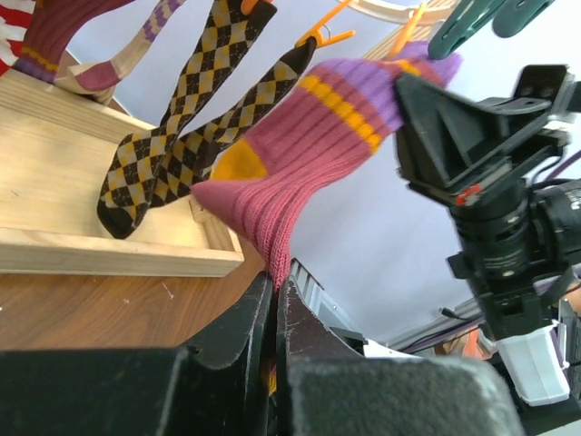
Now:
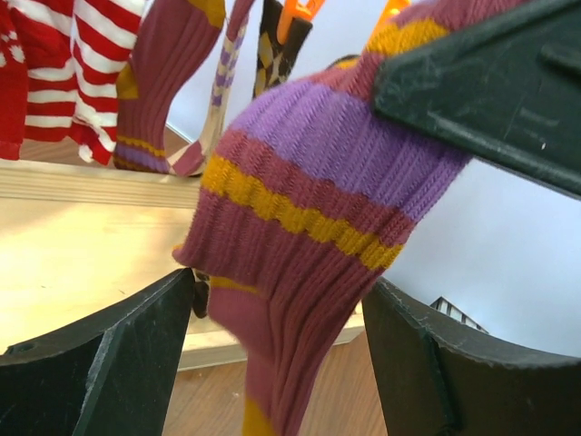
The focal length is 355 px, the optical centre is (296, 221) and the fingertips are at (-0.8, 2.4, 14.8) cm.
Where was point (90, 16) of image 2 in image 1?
out of view
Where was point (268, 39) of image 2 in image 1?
[226, 5]
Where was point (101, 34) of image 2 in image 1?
out of view
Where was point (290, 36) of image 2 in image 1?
[256, 11]
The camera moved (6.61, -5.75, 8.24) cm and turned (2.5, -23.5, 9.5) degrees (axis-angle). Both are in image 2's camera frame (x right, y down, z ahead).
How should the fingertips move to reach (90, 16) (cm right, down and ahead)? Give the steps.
Same point in image 1: out of view, so can't triangulate
Depth by eye ≈ 27.2 cm
Right of the camera ≈ -16.0 cm
Down from the camera ≈ -15.9 cm
Offset = (right, down, depth) − fingertips = (-16.0, -15.9, 27.2) − (-0.8, 2.4, 14.8) = (-15.2, -18.3, 12.4) cm
Is that point where the fingertips would close? no
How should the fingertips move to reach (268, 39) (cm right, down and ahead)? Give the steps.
Same point in image 1: (226, 5)
Lens distortion: small
Corrected for the turn = (226, 5) rotated by (-2.5, 23.5, -9.5) degrees = (340, 31)
Shift in x = 340 − 268 = 72 px
Pixels from centre = 340 − 296 = 44 px
Depth = (focal length × move right − pixels from centre × move ahead) ÷ shift = (355 × 6.61 − 44 × 8.24) ÷ 72 = (2346.55 − 362.56) ÷ 72 = 1983.99 ÷ 72 = 27.6 cm
Right of the camera = (x − centre x) × depth ÷ focal length = (268 − 296) × 27.6 ÷ 355 = -2.2 cm
Down from the camera = (y − centre y) × depth ÷ focal length = (39 − 221) × 27.6 ÷ 355 = -14.1 cm
Offset = (right, down, depth) − fingertips = (-2.2, -14.1, 27.6) − (-0.8, 2.4, 14.8) = (-1.4, -16.5, 12.8) cm
Is that point where the fingertips would close? no
